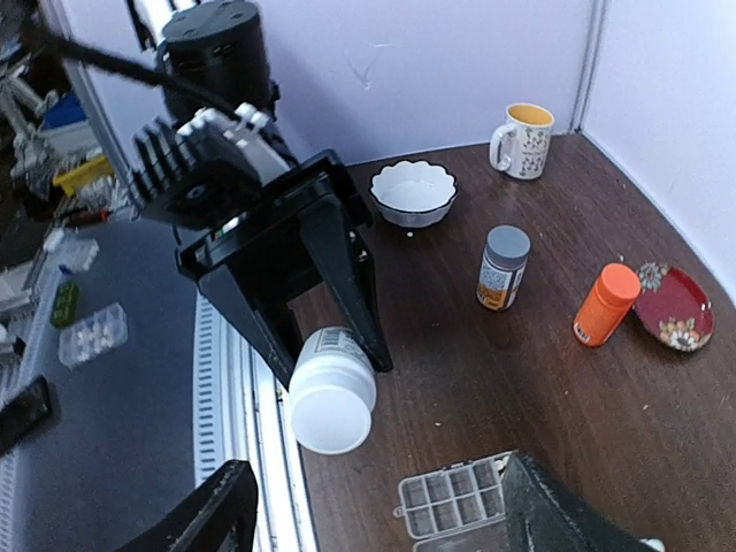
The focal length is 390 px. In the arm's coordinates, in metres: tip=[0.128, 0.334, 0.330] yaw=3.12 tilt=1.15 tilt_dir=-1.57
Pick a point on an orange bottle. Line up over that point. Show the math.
Orange bottle: pixel (616, 288)
Spot straight below the gripper: (399, 540)
Gap right in the image ≈ 0.255 m
Gap up in the image ≈ 0.218 m
Image right, in the arm's axes = (cos(yaw), sin(yaw)) = (cos(3.12), sin(3.12)) = (-1.000, 0.022)
Image up, in the arm's axes = (-sin(yaw), cos(yaw)) = (-0.022, -1.000)
Move = gap right × image right + gap up × image up = 0.255 × (-1.000, 0.022) + 0.218 × (-0.022, -1.000) = (-0.260, -0.212) m
New position = tip + move = (0.128, 0.334) + (-0.260, -0.212) = (-0.132, 0.122) m
Distance to move = √((-0.260)² + (-0.212)²) = 0.335 m
Lined up before moving (within 0.02 m)? 0.335 ≥ 0.02, so no
